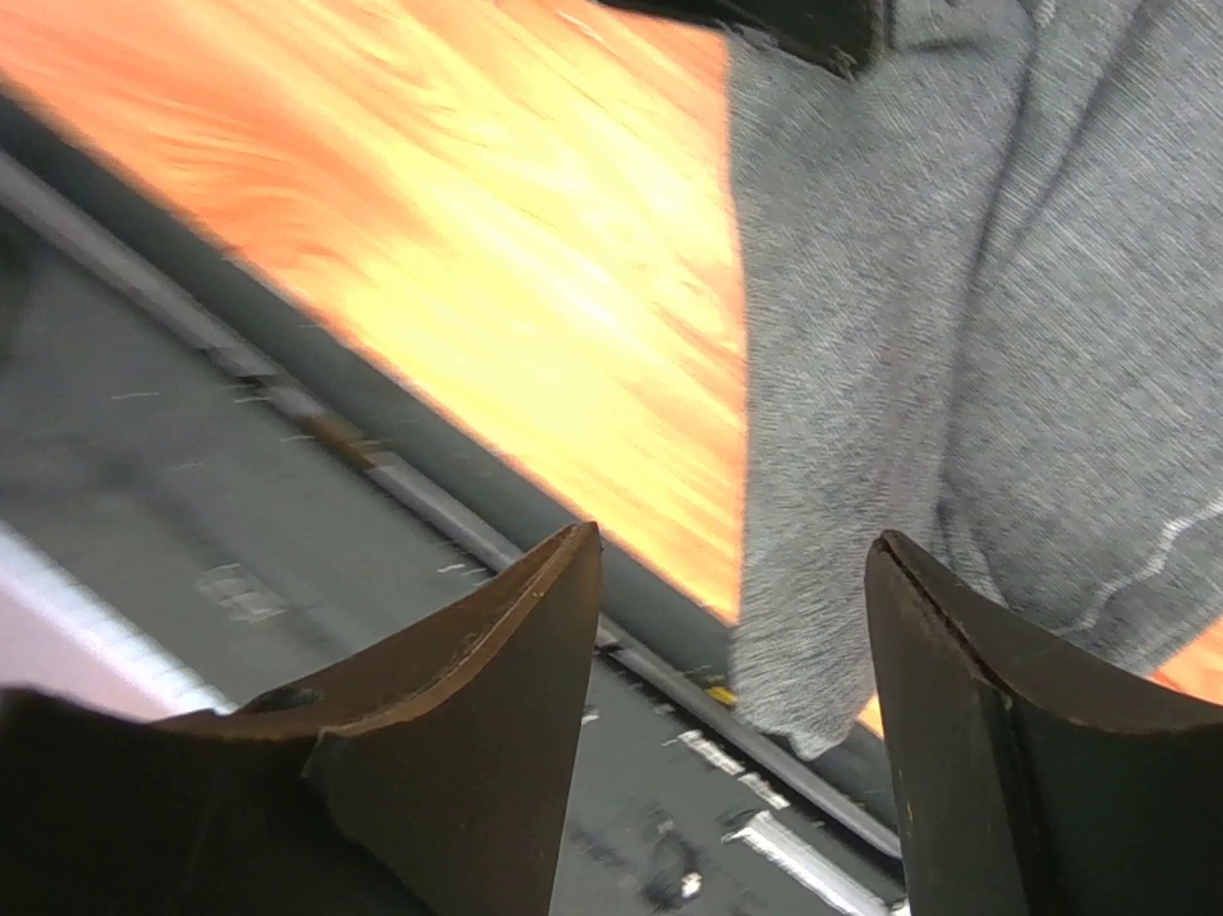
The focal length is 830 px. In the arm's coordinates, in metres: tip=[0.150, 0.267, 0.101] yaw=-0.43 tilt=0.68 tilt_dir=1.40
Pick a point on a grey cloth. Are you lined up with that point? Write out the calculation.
Grey cloth: at (1154, 234)
Spot straight below the gripper: (774, 478)
Gap right in the image ≈ 0.089 m
Gap up in the image ≈ 0.056 m
Image right, in the arm's axes = (cos(yaw), sin(yaw)) = (cos(-0.43), sin(-0.43)) = (0.909, -0.417)
Image up, in the arm's axes = (-sin(yaw), cos(yaw)) = (0.417, 0.909)
Move = gap right · image right + gap up · image up = 0.089 · (0.909, -0.417) + 0.056 · (0.417, 0.909) = (0.104, 0.014) m
New position = tip + move = (0.150, 0.267) + (0.104, 0.014) = (0.254, 0.281) m
Length of the move = √(0.104² + 0.014²) = 0.105 m
Lined up (within 0.02 m)? 0.105 ≥ 0.02, so no
